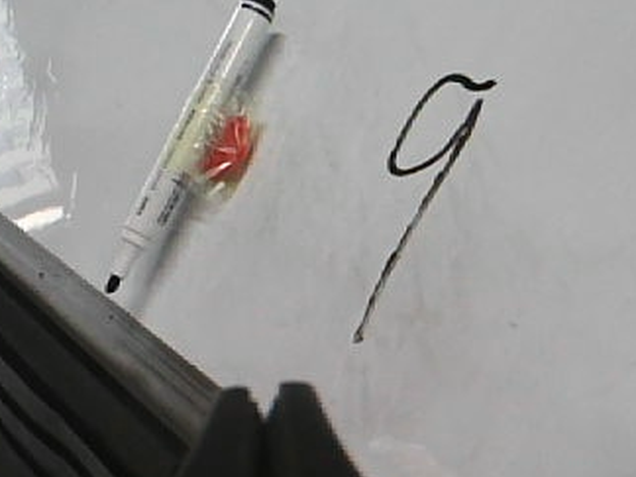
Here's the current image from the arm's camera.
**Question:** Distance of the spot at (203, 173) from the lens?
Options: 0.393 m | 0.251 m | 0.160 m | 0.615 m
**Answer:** 0.393 m

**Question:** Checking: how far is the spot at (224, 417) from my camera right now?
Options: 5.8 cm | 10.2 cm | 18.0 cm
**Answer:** 10.2 cm

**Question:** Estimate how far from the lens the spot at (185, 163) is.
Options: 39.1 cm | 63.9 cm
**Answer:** 39.1 cm

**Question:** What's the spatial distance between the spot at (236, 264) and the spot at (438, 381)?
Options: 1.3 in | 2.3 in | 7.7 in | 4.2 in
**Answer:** 4.2 in

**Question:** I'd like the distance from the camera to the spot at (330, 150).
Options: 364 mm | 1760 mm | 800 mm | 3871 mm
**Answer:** 364 mm

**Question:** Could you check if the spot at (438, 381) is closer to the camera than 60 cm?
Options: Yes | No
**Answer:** Yes

